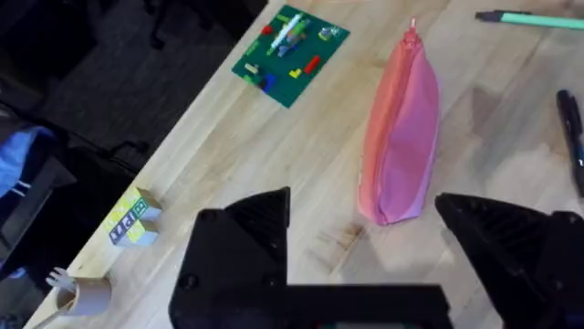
longest extent of the bag: 23.4 cm
depth reading for the small printed block: 56.2 cm
grip width for the bag: 8.3 cm
